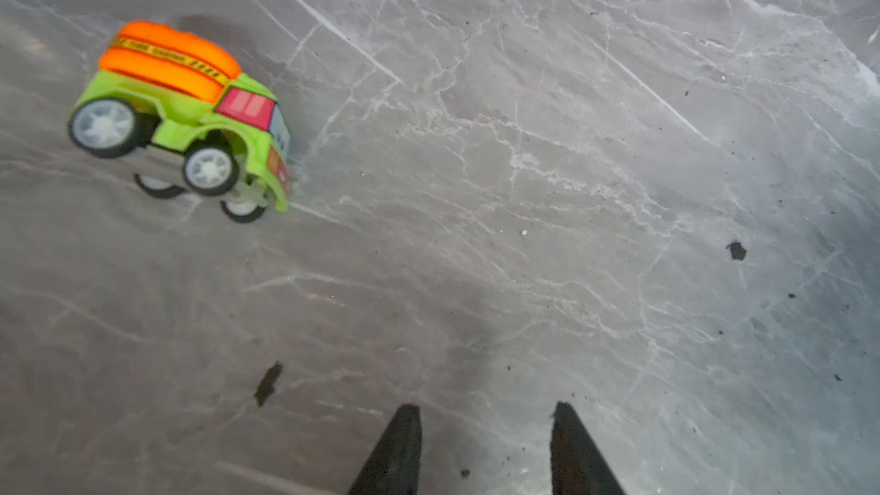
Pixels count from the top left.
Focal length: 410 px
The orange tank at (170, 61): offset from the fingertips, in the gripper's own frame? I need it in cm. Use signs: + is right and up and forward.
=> (-7.6, 7.1, 4.2)
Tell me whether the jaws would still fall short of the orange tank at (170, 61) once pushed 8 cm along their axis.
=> no
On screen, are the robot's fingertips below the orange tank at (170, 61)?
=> yes
